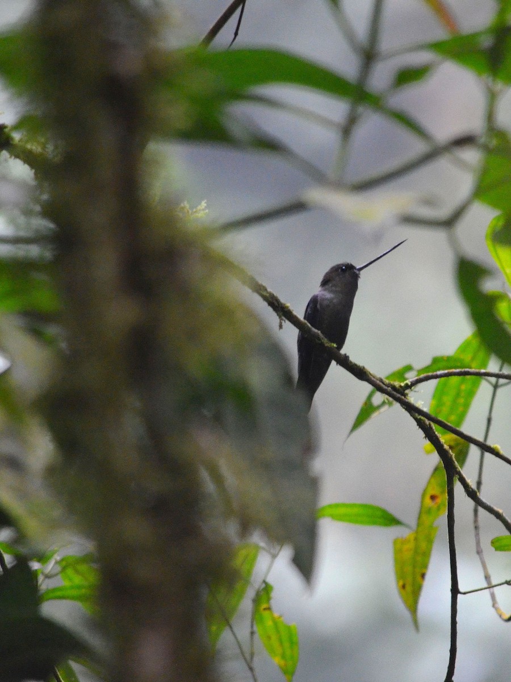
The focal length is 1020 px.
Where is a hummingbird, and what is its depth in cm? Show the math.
Location: (327, 321)
Edges: (307, 406), (404, 239)
Span in the image = sqrt((404 - 307)^2 + (406 - 239)^2) = 193 px
Actual span ≈ 11.0 cm
Depth = focal length * actual span / span in the image = 1020 * 11.0 / 193 = 58.1 cm
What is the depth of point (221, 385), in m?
0.228
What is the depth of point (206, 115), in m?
0.220
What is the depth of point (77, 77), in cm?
20.8
